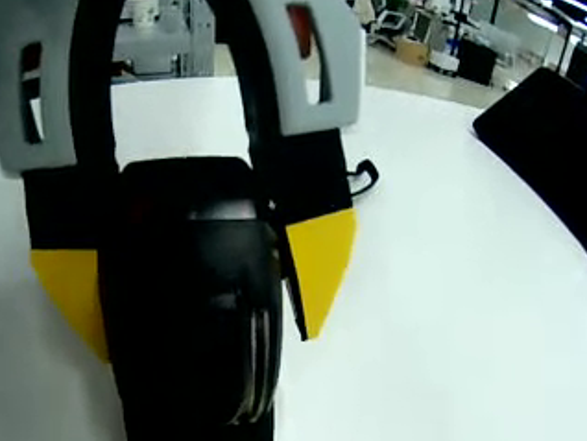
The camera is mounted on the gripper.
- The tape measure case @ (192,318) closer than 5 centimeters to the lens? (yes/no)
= no
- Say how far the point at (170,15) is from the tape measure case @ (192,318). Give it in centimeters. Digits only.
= 116.0
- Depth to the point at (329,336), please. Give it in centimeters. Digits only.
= 16.9
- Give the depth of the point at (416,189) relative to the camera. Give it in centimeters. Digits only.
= 29.2
